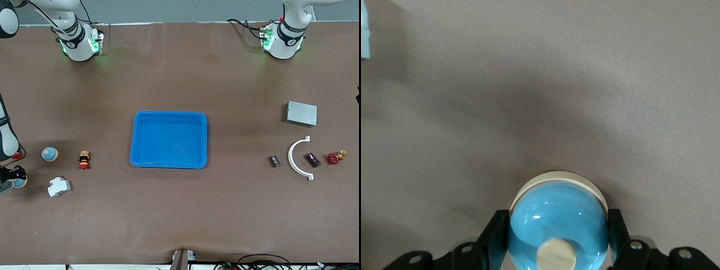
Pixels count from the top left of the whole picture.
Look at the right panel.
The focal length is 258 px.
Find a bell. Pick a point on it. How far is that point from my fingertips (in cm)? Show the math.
Where the fingertips would meet: pixel (557, 220), depth ≈ 16.4 cm
Bell: pixel (560, 219), depth ≈ 12.8 cm
Forward = object depth - fingertip depth = 12.8 - 16.4 = -3.6 cm
Right of the fingertips ≈ 0.4 cm
Down from the fingertips ≈ -1.4 cm
Distance = sqrt(forward^2 + right^2 + down^2) = sqrt((-3.6)^2 + 0.4^2 + (-1.4)^2) = 3.9 cm
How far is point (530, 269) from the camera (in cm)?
12.9
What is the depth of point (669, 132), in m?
0.16
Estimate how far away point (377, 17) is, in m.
0.15
